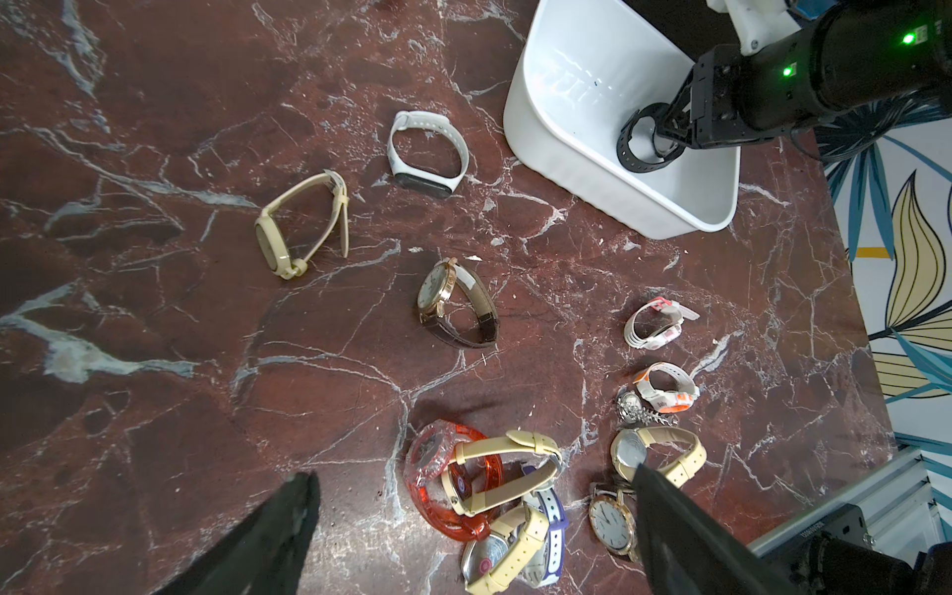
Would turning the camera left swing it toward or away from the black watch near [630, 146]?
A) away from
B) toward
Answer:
A) away from
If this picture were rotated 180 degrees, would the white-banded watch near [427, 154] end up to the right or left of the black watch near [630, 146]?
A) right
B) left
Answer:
A) right
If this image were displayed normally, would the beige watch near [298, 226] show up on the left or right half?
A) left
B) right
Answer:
A) left
